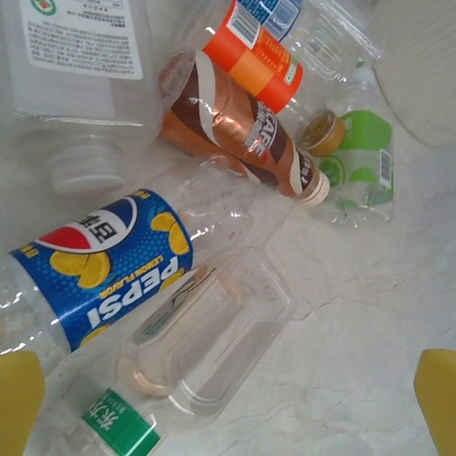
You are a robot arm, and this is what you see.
Listing them left to right as the camera sees them, which should I name first, the brown bottle at <245, 133> or the green label at <120, 424>? Return JSON.
Answer:
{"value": "the green label"}
If a vertical line is drawn on the image halfway between the brown bottle at <245, 133> and the white label at <81, 40>, is the white label at <81, 40> to its left or right? Return JSON.
Answer:
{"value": "left"}
Suppose the image is mirrored across its horizontal midline. Is the white label at <81, 40> then left or right of centre? Return JSON.
Answer:
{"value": "left"}
